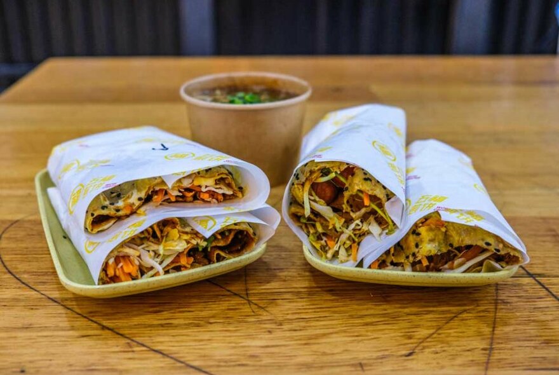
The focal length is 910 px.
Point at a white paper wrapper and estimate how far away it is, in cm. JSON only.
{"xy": [152, 216], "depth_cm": 62.2}
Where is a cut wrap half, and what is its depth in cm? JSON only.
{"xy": [174, 250], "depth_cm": 62.3}
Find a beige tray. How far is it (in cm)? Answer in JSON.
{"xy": [82, 276], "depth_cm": 63.0}
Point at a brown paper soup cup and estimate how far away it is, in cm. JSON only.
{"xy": [250, 120], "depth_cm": 76.3}
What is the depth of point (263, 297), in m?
0.634
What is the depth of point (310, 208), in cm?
64.4
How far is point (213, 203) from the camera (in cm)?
64.4
